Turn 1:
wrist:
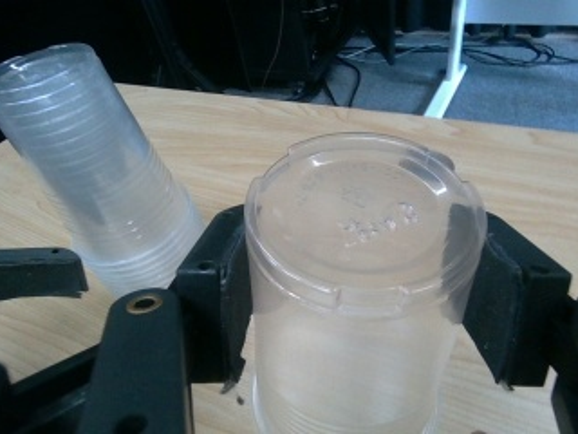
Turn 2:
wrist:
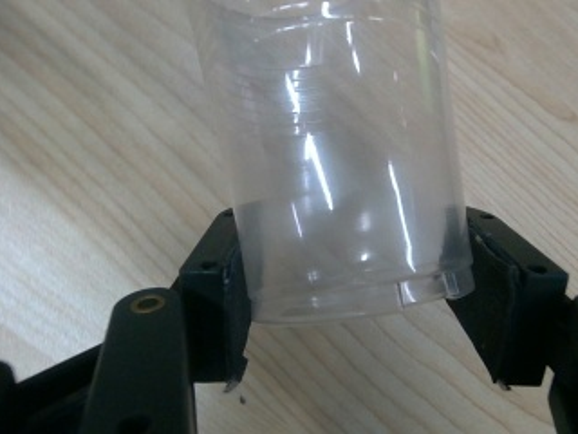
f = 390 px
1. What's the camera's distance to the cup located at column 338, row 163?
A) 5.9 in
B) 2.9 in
B
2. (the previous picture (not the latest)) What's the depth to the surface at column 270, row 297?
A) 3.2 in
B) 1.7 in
A
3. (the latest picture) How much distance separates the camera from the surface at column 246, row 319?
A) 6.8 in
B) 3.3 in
B
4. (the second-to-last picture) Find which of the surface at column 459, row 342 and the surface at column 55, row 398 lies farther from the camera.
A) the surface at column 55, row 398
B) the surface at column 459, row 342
B
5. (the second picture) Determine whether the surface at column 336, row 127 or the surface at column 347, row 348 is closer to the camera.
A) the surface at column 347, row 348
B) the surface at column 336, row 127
B
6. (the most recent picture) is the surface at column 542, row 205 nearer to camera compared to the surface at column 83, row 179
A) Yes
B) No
B
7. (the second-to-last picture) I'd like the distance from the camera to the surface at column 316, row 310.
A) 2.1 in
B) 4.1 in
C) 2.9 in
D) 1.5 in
C
